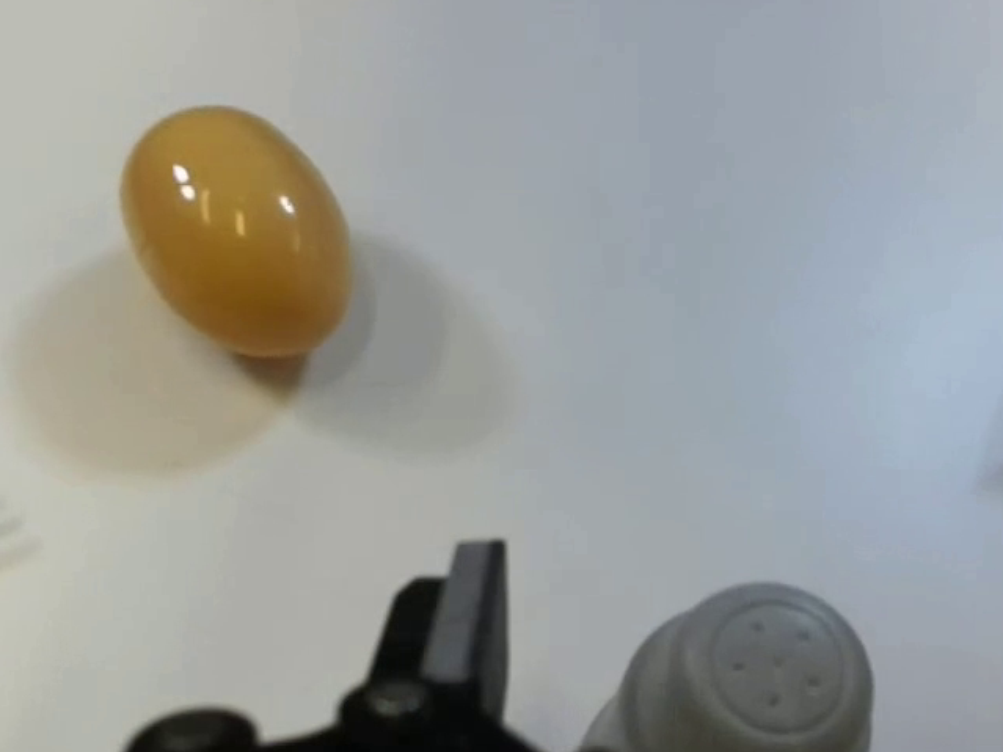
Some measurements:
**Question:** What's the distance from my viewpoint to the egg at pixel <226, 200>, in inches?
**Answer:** 9.2 inches

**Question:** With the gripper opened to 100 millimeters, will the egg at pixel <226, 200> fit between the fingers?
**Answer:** Yes

